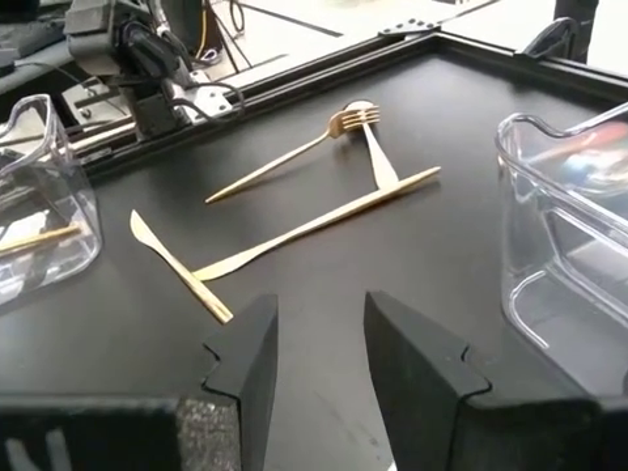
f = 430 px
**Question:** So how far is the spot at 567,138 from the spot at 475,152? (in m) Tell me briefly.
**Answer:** Just about 0.159 meters.

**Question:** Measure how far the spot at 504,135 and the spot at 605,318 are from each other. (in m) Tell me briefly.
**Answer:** 0.126 meters

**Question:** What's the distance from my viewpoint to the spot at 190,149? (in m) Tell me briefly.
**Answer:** Looks like 0.484 meters.

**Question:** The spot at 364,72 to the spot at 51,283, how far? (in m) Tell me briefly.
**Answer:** approx 0.438 meters

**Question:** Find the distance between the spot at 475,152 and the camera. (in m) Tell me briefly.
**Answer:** Depth: 0.384 meters.

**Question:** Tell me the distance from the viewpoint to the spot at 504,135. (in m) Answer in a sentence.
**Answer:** The camera is 0.194 meters from the spot at 504,135.

